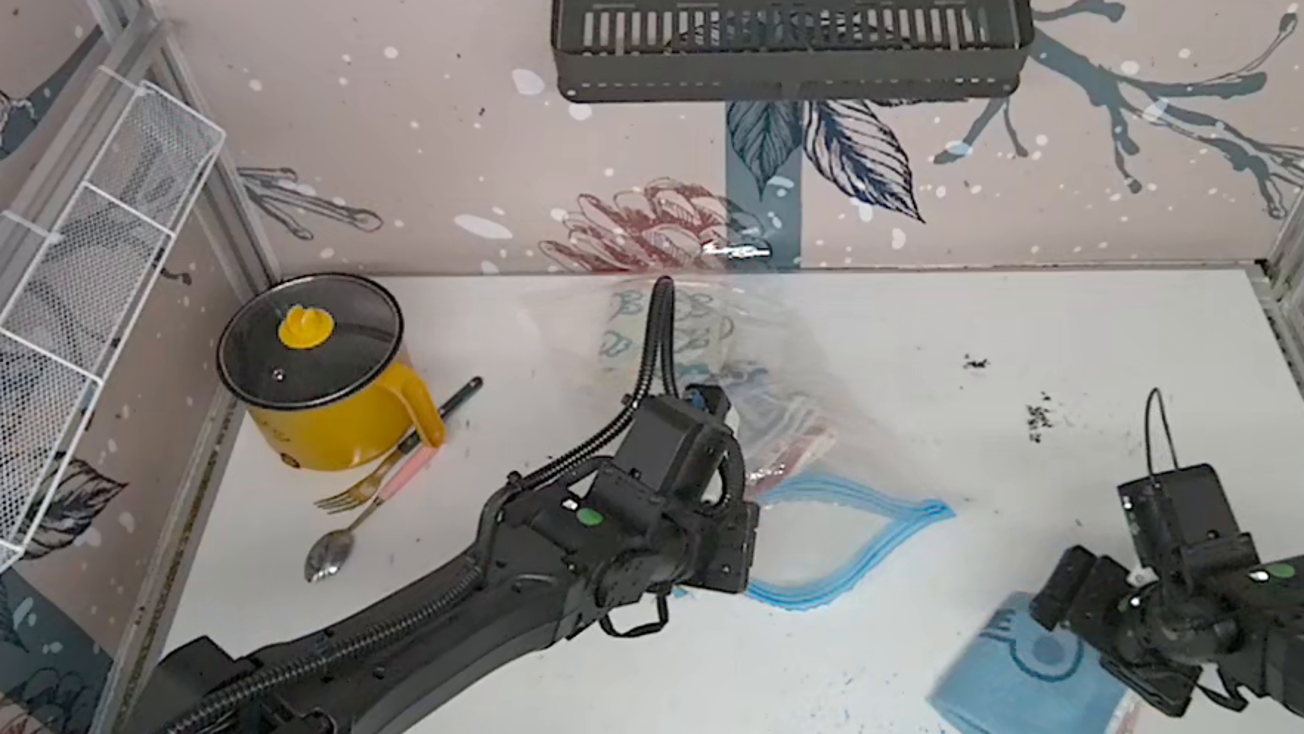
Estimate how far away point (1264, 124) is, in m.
1.123
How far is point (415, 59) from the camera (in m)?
1.070
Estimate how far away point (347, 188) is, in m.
1.184
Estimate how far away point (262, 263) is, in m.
1.239
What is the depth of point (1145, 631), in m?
0.733
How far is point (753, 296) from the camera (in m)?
1.227
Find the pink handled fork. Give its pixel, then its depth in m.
(341, 529), 1.017 m
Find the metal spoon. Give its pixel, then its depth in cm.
(330, 553), 100.9 cm
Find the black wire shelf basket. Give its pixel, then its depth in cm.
(640, 21), 95.6 cm
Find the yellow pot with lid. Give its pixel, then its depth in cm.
(324, 375), 98.3 cm
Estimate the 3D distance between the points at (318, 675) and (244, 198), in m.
0.850
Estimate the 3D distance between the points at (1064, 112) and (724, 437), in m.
0.640
